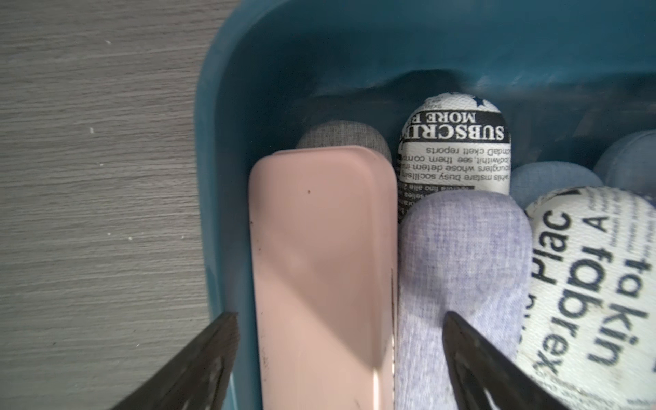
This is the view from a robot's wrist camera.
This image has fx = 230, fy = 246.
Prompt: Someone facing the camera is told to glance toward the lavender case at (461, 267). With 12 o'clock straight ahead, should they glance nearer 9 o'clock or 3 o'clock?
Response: 9 o'clock

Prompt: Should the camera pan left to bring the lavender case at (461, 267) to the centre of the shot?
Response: No

